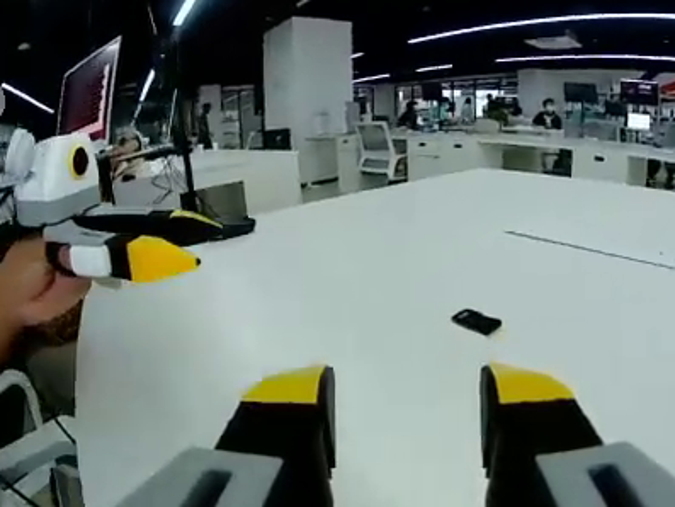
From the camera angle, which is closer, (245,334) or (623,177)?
(245,334)

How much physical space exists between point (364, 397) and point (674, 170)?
3.946m

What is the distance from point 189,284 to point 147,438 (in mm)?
258

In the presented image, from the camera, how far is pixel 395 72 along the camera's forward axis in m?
5.164

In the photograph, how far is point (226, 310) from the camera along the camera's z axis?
0.367 meters

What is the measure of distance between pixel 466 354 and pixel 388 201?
538 millimetres

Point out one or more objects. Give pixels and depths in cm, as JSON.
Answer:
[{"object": "thin pale strip", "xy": [606, 252], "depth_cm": 37.8}]

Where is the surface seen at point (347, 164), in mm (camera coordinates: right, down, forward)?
(102, -1005, 3987)

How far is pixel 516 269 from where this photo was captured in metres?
0.379

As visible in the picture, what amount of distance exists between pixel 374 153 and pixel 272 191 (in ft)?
5.210

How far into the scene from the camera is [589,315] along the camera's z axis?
26.5cm

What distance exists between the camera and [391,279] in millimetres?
398

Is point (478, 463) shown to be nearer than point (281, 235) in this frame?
Yes

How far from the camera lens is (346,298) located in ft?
1.213

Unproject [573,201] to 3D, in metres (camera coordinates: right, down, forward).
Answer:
(0.491, -0.102, 0.631)

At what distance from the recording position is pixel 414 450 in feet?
0.596

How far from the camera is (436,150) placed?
116.38 inches

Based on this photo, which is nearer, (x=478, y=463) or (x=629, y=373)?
(x=478, y=463)
